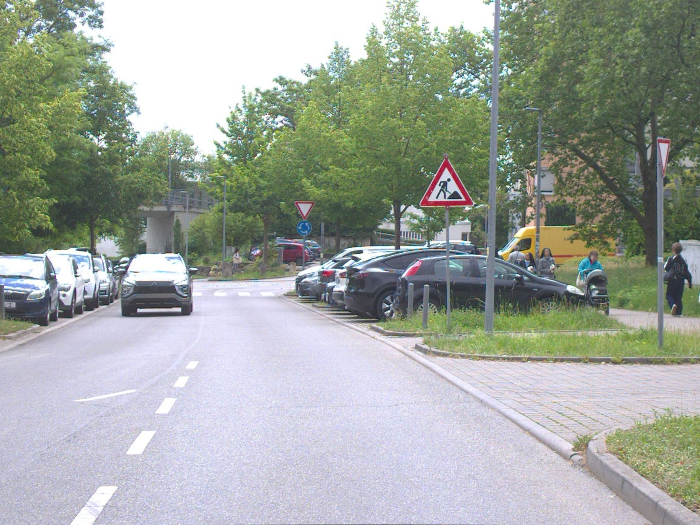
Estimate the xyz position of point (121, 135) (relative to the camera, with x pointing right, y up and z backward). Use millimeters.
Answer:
(-8958, 4922, -58762)

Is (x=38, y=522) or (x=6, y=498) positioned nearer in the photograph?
(x=38, y=522)

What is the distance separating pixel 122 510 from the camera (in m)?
8.60

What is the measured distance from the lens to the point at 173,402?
14858mm

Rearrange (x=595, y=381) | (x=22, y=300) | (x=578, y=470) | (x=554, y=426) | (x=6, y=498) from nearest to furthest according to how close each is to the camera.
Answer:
(x=6, y=498) → (x=578, y=470) → (x=554, y=426) → (x=595, y=381) → (x=22, y=300)

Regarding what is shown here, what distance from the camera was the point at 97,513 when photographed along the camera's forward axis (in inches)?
333

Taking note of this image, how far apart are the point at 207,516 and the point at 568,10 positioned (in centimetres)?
4678

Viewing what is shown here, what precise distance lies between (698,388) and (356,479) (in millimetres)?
7634

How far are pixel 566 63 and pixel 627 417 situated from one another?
1759 inches

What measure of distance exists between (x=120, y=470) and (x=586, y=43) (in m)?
47.6

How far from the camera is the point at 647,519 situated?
826 centimetres

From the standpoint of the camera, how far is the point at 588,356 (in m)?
19.7

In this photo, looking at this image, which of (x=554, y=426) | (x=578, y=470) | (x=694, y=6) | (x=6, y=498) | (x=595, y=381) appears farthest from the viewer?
(x=694, y=6)

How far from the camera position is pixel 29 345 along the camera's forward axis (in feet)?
81.8

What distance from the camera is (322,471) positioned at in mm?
10079

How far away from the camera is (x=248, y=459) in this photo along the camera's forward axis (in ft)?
35.1

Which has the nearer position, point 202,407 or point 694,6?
point 202,407

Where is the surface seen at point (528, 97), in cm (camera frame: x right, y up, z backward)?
(701, 643, -5867)

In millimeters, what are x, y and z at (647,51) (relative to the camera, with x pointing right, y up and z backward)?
(9500, 6698, -47749)

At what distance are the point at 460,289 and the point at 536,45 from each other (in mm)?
34503

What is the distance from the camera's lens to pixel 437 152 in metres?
42.6

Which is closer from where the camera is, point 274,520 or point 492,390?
point 274,520

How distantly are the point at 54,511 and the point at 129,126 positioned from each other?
5161 centimetres
